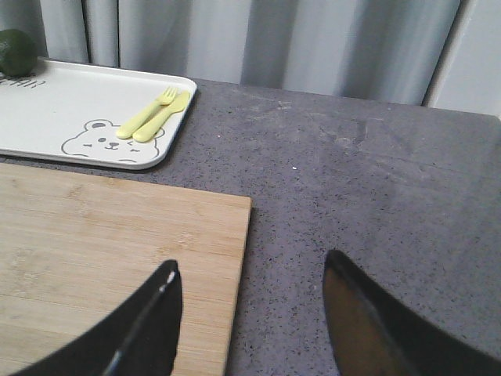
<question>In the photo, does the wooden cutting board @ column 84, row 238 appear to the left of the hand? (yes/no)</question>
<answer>yes</answer>
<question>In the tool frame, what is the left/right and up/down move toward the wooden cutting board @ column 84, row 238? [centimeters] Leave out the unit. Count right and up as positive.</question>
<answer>[-14.6, -9.5]</answer>
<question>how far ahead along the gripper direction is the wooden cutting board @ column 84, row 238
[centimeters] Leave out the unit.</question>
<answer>19.6</answer>
